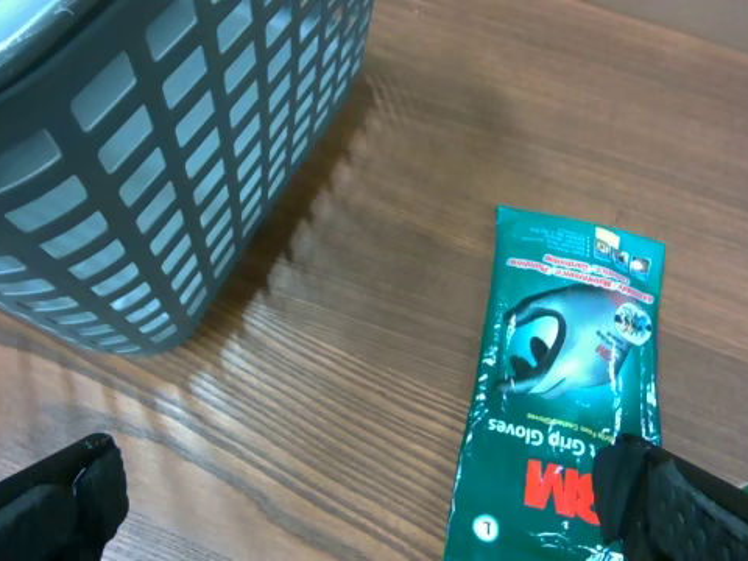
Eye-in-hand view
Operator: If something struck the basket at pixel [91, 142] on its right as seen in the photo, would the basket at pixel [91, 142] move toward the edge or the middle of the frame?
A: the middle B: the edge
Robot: B
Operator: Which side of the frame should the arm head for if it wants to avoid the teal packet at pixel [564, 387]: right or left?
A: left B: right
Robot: A
